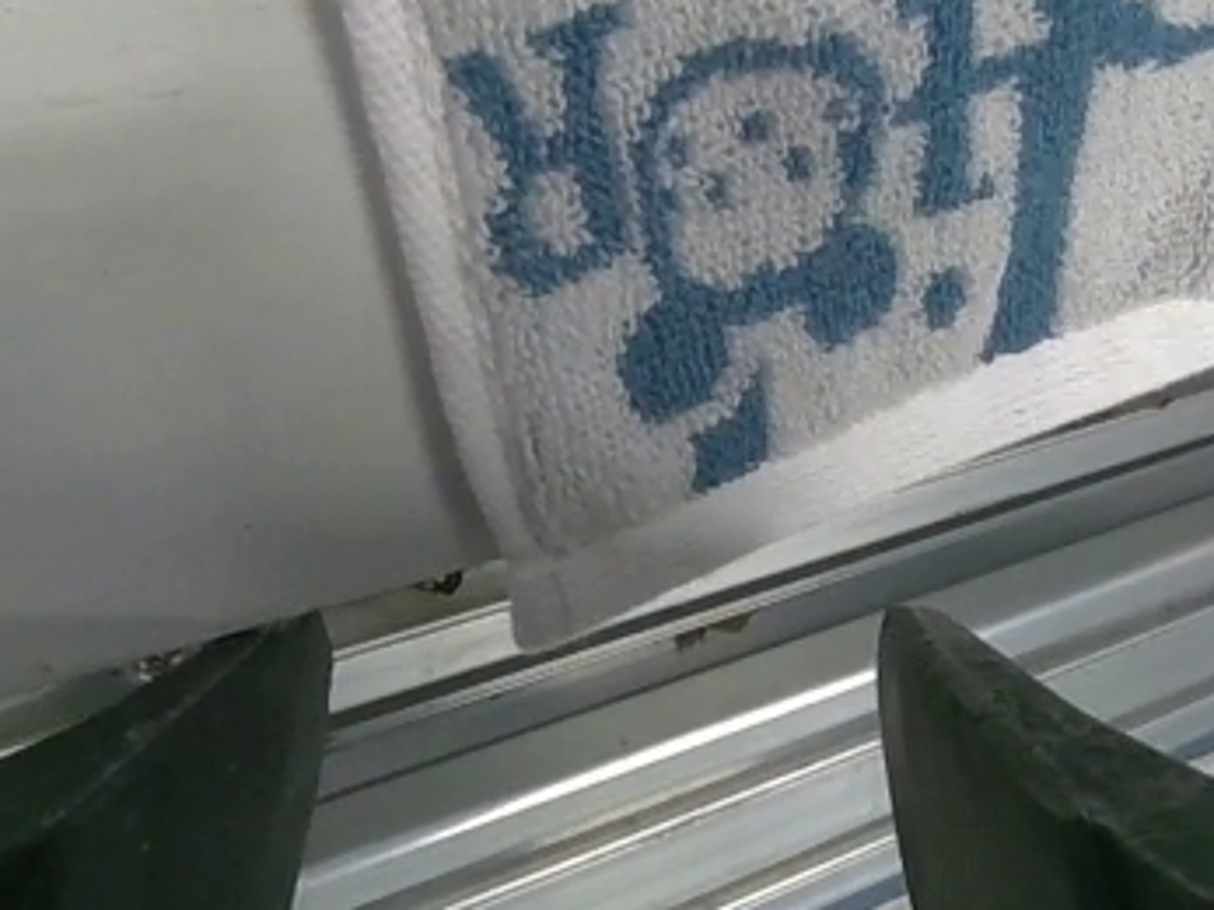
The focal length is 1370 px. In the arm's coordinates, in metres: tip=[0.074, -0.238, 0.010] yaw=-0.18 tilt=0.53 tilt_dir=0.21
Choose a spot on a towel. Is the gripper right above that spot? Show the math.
Towel: at (904, 43)
Going straight down, the gripper lands at: (578, 604)
Offset right in the picture ~ 0.034 m
Offset up in the picture ~ 0.059 m
Picture right, in the arm's axes = (cos(yaw), sin(yaw)) = (cos(-0.18), sin(-0.18)) = (0.984, -0.179)
Picture up, in the arm's axes = (-sin(yaw), cos(yaw)) = (0.179, 0.984)
Move = offset right * picture right + offset up * picture up = 0.034 * (0.984, -0.179) + 0.059 * (0.179, 0.984) = (0.044, 0.052) m
Goal = tip + move = (0.074, -0.238) + (0.044, 0.052) = (0.118, -0.186) m
Length of the move = sqrt(0.044**2 + 0.052**2) = 0.068 m
Lined up (within 0.02 m)? 0.068 >= 0.02, so no
